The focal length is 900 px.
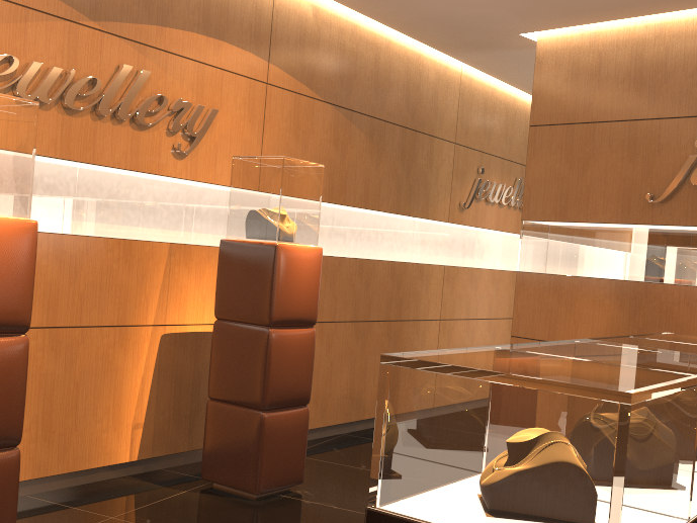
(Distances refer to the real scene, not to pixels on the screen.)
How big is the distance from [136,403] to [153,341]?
387 millimetres

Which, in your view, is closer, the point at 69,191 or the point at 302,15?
the point at 69,191

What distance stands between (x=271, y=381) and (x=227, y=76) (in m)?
2.06

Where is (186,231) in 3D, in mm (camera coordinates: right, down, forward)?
(-1026, -192, 5646)

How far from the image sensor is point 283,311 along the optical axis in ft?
17.1

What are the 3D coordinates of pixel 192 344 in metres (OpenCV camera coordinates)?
(-1.01, 0.54, 5.75)

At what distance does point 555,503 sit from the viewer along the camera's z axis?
1908 millimetres

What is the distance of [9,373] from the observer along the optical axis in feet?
12.1

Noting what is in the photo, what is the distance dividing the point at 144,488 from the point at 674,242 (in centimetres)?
389

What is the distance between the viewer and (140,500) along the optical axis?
495 cm

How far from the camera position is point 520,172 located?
9.74m

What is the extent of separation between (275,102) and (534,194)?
2.21 meters

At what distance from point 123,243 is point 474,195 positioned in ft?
14.5

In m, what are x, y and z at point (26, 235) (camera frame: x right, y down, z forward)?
(-1.35, -0.11, 3.72)

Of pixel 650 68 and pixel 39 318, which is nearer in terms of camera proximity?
pixel 39 318

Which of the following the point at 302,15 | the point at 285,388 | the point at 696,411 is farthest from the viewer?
the point at 302,15

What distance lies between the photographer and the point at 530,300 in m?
7.06

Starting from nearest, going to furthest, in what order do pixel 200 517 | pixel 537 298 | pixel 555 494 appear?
pixel 555 494, pixel 200 517, pixel 537 298

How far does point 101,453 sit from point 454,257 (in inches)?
174

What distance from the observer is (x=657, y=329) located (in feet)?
20.8

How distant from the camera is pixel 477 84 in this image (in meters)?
8.78

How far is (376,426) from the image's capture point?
7.11 ft

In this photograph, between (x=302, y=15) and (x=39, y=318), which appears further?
(x=302, y=15)
